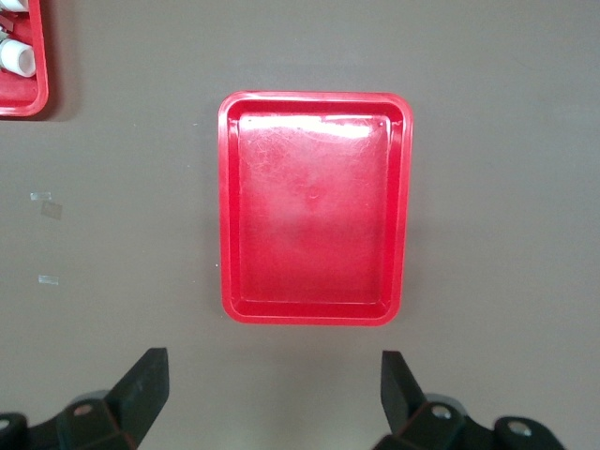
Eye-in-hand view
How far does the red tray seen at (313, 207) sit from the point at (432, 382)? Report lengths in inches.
Around 13.7 inches, point to point.
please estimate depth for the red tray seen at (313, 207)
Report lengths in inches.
21.3 inches.
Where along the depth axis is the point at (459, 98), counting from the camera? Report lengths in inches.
Estimated at 20.1 inches.
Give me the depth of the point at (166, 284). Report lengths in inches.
22.3 inches from the camera.
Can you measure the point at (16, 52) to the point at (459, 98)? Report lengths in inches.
Looks like 23.5 inches.
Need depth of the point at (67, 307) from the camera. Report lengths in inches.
Roughly 22.6 inches from the viewpoint.
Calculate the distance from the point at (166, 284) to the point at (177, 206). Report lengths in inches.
Straight line: 4.9 inches.
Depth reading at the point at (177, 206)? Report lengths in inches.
21.4 inches, roughly.
